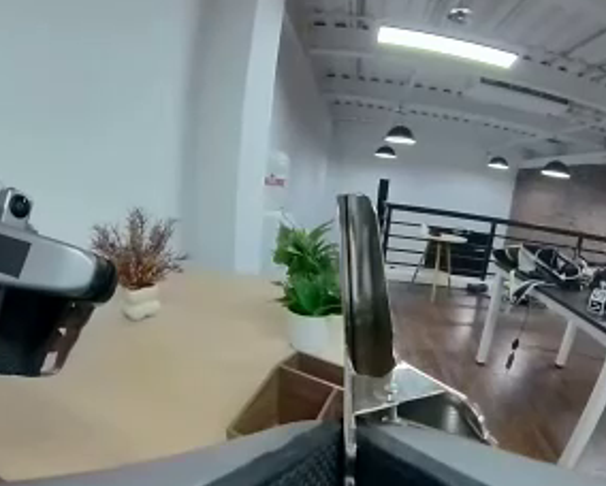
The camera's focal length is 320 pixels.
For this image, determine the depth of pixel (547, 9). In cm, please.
192.0

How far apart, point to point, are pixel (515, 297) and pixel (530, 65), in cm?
317.2

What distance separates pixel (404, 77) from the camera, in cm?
429.6

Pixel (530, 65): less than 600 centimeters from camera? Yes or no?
Yes

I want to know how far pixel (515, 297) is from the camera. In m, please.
1.458

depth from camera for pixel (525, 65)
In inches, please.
115.7

